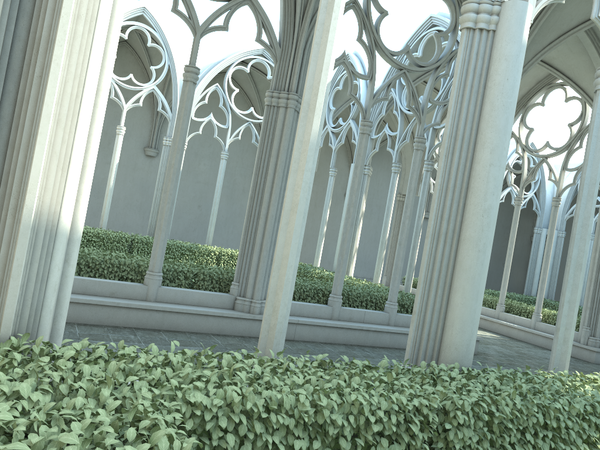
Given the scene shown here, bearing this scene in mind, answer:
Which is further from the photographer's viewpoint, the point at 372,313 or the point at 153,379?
the point at 372,313

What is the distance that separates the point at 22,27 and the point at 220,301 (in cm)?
602

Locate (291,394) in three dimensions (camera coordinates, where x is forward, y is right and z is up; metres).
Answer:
(2.91, -0.05, -0.95)

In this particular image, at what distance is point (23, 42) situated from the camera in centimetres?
300

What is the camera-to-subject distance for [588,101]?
13.3 m

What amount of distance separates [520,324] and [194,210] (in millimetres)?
12772

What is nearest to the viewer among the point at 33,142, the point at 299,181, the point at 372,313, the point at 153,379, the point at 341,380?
the point at 153,379

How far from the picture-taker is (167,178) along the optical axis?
318 inches

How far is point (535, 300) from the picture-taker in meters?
22.7

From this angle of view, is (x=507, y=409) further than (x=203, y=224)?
No

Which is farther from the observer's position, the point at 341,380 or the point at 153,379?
the point at 341,380

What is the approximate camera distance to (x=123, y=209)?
65.2 ft

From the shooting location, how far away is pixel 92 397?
2.40 metres

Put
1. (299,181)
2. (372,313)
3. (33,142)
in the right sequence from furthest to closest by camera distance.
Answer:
1. (372,313)
2. (299,181)
3. (33,142)

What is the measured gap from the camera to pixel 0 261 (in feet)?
9.52

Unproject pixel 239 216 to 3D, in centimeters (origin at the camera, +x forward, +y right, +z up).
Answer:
(2196, -254, 36)

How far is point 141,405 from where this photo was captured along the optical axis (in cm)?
229

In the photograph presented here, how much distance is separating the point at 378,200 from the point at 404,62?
38.2ft

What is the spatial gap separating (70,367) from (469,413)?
243cm

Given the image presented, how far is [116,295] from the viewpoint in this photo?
7.78 m

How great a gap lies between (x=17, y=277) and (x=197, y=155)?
18572 mm

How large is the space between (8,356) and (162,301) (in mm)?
5365

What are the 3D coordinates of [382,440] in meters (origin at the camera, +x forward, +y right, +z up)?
(3.07, 0.49, -1.27)
